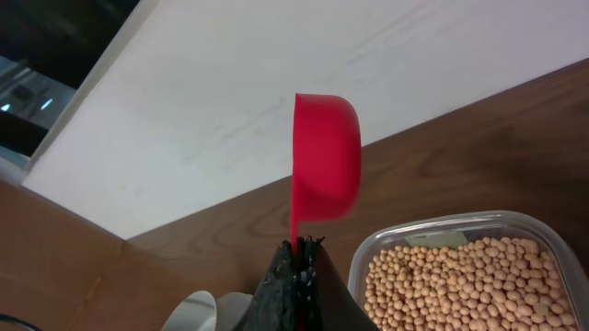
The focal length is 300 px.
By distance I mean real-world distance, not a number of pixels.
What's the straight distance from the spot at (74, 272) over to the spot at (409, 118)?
1078 millimetres
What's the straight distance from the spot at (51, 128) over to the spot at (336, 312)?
936 millimetres
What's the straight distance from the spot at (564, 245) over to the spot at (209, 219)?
652 millimetres
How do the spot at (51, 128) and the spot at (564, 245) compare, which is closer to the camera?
the spot at (564, 245)
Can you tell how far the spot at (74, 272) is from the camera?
937 millimetres
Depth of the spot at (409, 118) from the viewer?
449 millimetres
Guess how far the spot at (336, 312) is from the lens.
60 millimetres
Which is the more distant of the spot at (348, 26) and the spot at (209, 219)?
the spot at (209, 219)
